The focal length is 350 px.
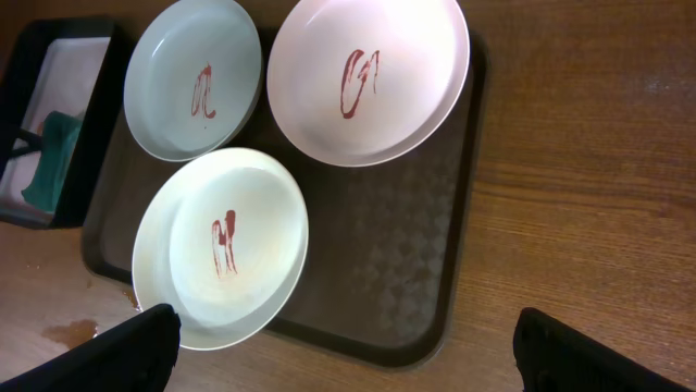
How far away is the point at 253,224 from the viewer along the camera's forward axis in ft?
1.10

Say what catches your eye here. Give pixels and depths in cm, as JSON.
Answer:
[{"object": "tray", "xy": [402, 273], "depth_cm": 29.3}, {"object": "small wet stain", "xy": [76, 328], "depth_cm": 39.3}]

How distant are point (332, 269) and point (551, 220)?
0.595 ft

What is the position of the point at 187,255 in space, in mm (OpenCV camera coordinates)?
(-156, 60, 349)

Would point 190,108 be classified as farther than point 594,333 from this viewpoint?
Yes

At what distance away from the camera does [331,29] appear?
347 mm

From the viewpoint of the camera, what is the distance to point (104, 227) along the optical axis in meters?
0.41

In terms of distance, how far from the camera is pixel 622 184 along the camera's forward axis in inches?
10.19

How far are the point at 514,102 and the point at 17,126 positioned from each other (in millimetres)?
635

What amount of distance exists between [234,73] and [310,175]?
14.9 centimetres

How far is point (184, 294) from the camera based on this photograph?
33.9 centimetres

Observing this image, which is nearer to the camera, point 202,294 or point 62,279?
point 202,294

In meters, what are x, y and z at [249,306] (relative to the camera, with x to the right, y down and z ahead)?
(-0.085, 0.100, 0.315)

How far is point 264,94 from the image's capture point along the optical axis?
379 millimetres

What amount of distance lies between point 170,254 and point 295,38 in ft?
0.82

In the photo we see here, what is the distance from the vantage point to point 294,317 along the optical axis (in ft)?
1.03

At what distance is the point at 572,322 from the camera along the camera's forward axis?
0.818 ft

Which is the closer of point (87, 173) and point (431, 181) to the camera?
point (431, 181)
